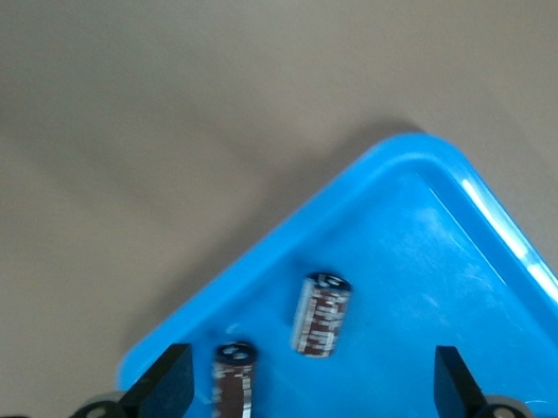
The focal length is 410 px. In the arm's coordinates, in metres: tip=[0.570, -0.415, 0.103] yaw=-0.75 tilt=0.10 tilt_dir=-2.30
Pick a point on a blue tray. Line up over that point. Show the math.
Blue tray: at (440, 268)
Where the gripper would land: (322, 292)
Offset right in the image ≈ 0.077 m
Offset up in the image ≈ 0.004 m
Image right, in the arm's axes = (cos(yaw), sin(yaw)) = (cos(-0.75), sin(-0.75)) = (0.732, -0.682)
Image up, in the arm's axes = (-sin(yaw), cos(yaw)) = (0.682, 0.732)
Move = offset right × image right + offset up × image up = 0.077 × (0.732, -0.682) + 0.004 × (0.682, 0.732) = (0.059, -0.050) m
Target = tip + move = (0.570, -0.415) + (0.059, -0.050) = (0.629, -0.465) m
Length of the move = √(0.059² + (-0.050)²) = 0.077 m
Lined up already (within 0.02 m)? 0.077 ≥ 0.02, so no
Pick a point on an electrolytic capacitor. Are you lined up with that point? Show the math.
Electrolytic capacitor: at (236, 356)
Where the gripper would land: (322, 292)
Offset right in the image ≈ -0.057 m
Offset up in the image ≈ -0.048 m
Image right, in the arm's axes = (cos(yaw), sin(yaw)) = (cos(-0.75), sin(-0.75)) = (0.732, -0.682)
Image up, in the arm's axes = (-sin(yaw), cos(yaw)) = (0.682, 0.732)
Move = offset right × image right + offset up × image up = -0.057 × (0.732, -0.682) + (-0.048) × (0.682, 0.732) = (-0.074, 0.004) m
Target = tip + move = (0.570, -0.415) + (-0.074, 0.004) = (0.496, -0.411) m
Length of the move = √((-0.074)² + 0.004²) = 0.074 m
Lined up (within 0.02 m)? 0.074 ≥ 0.02, so no
